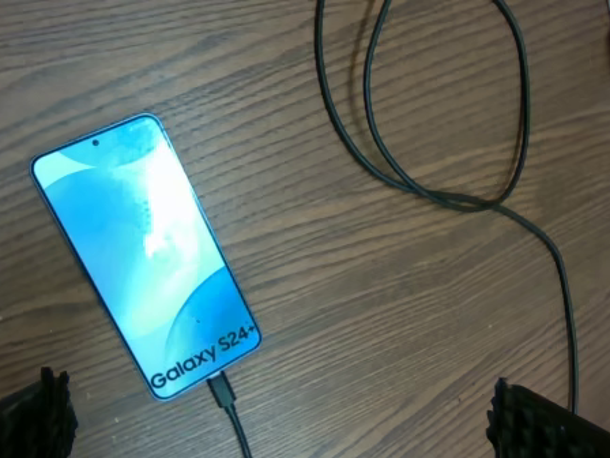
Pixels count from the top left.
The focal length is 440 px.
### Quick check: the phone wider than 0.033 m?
yep

